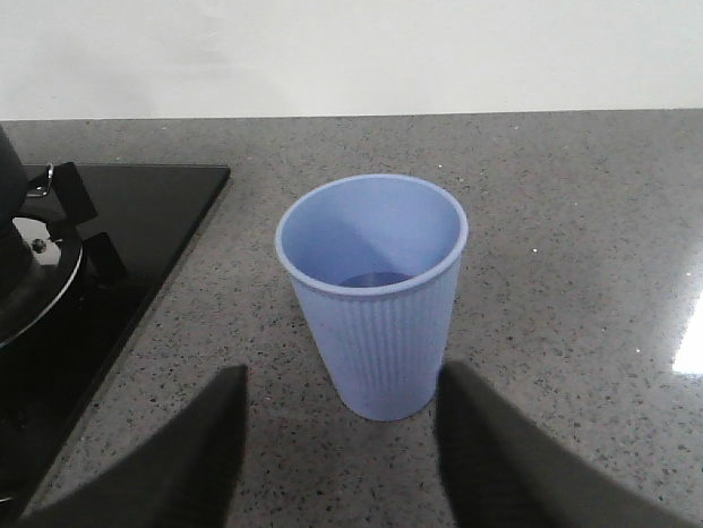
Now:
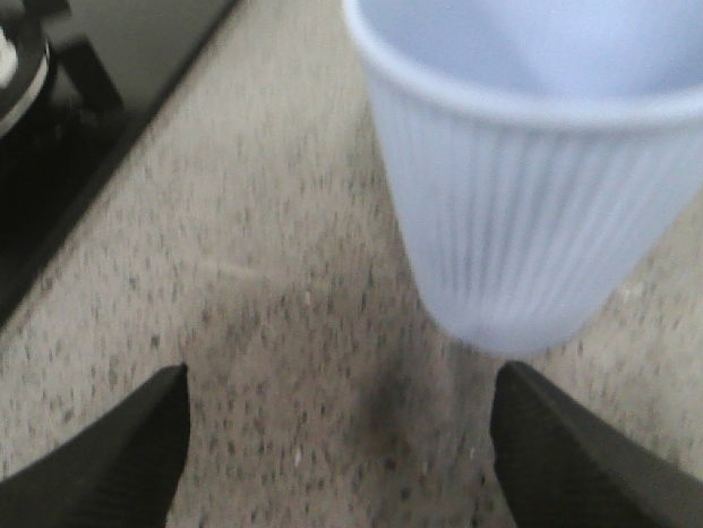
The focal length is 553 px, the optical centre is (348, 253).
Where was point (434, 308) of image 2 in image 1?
[343, 397]
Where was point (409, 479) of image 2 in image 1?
[331, 500]
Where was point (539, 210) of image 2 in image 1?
[366, 337]
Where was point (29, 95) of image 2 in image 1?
[72, 279]
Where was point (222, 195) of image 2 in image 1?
[209, 337]
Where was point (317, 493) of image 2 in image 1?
[277, 514]
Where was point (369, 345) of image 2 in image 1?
[307, 424]
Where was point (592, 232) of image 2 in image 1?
[394, 345]
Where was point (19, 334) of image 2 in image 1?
[79, 442]
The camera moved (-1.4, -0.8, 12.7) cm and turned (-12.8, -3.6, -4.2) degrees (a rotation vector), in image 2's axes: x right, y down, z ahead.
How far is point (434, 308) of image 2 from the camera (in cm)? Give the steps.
Match in image 1: (343, 397)
Lens distortion: small
Corrected for the turn = (343, 397) rotated by (12.8, 3.6, 4.2) degrees = (372, 271)
Shift in x = 372 − 434 = -62 px
Pixels from centre = 372 − 348 = 24 px
Depth = (focal length × move right − pixels from centre × move ahead) ÷ shift = (553 × (-1.4) − 24 × 12.7) ÷ (-62) = (-774.2 − 304.8) ÷ (-62) = -1079 ÷ (-62) = 17.4 cm
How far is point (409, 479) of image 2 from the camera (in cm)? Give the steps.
Match in image 1: (331, 500)
Lens distortion: small
Corrected for the turn = (331, 500) rotated by (12.8, 3.6, 4.2) degrees = (353, 363)
Shift in y = 363 − 479 = -116 px
Pixels from centre = 363 − 253 = 110 px
Depth = (focal length × move down − pixels from centre × move ahead) ÷ shift = (553 × (-0.8) − 110 × 12.7) ÷ (-116) = (-442.4 − 1397) ÷ (-116) = -1839.4 ÷ (-116) = 15.9 cm
